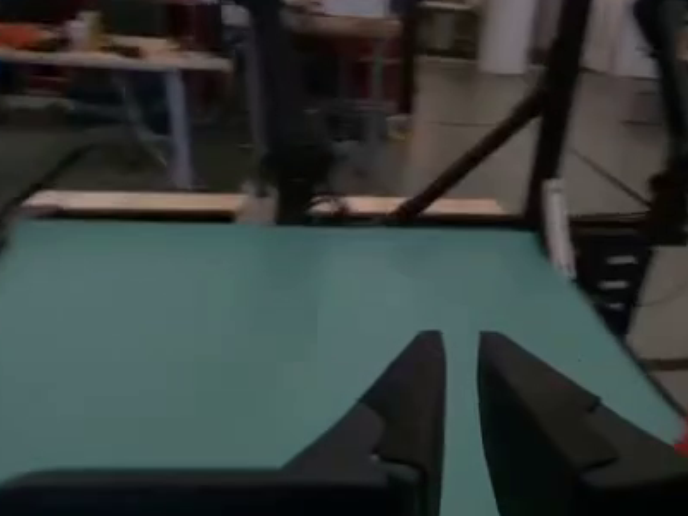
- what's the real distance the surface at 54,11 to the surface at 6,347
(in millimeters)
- About 3026 millimeters.
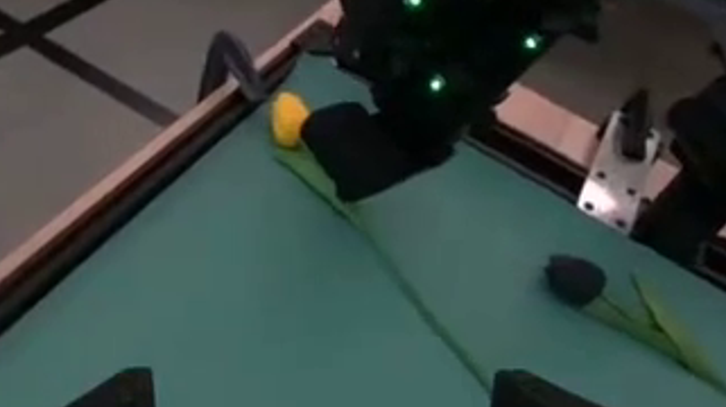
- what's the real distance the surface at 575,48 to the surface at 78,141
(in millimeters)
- About 1814 millimeters.
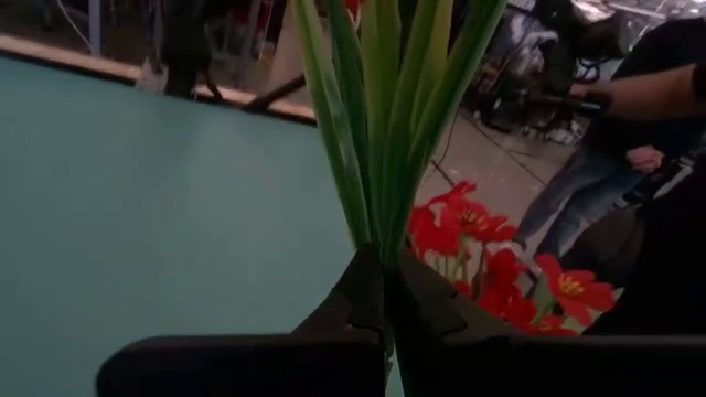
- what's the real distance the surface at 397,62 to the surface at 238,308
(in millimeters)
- About 392 millimeters.
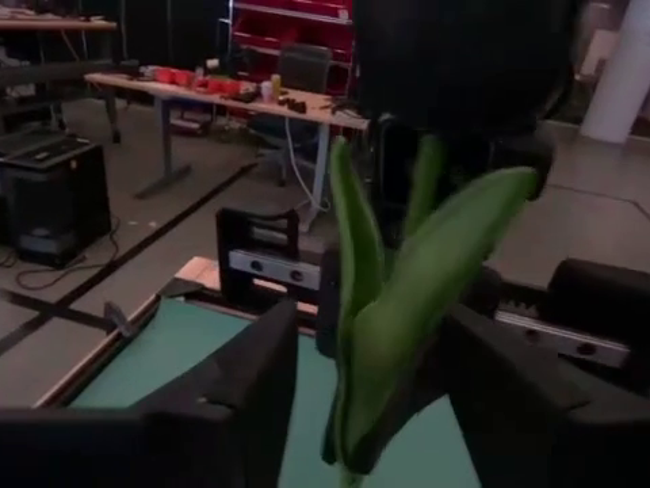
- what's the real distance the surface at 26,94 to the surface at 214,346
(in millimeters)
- About 3626 millimeters.
